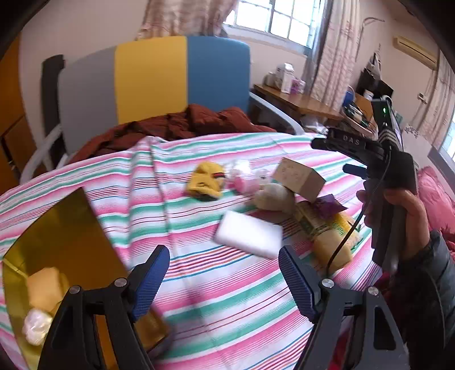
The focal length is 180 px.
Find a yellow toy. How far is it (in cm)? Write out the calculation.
Location: (206, 182)
Endpoints: (202, 195), (210, 161)
Size in pixels = √((210 - 202)² + (195 - 161)²) = 35 px
Physical size ≈ 6.2 cm
Depth = focal length · physical size / size in pixels = 180 · 6.2 / 35 = 31.9 cm
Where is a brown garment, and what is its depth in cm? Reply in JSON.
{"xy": [176, 128], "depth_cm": 69.0}
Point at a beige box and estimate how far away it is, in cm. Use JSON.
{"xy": [298, 178], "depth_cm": 28.6}
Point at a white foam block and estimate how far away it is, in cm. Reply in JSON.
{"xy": [250, 235], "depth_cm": 25.5}
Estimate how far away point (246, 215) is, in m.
0.306
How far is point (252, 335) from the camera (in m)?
0.167
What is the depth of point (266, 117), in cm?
133.5
